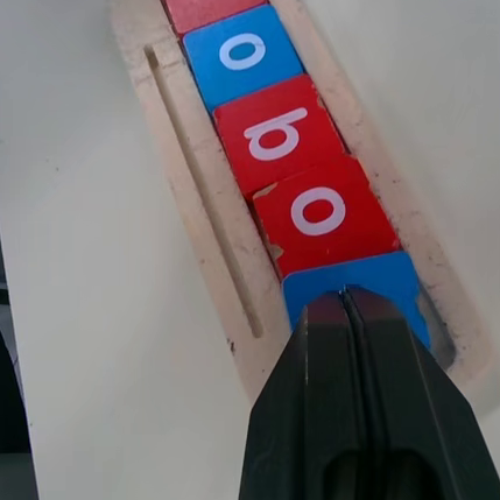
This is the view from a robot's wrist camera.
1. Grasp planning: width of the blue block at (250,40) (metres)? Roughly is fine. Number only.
0.03
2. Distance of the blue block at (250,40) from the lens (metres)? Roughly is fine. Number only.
0.14
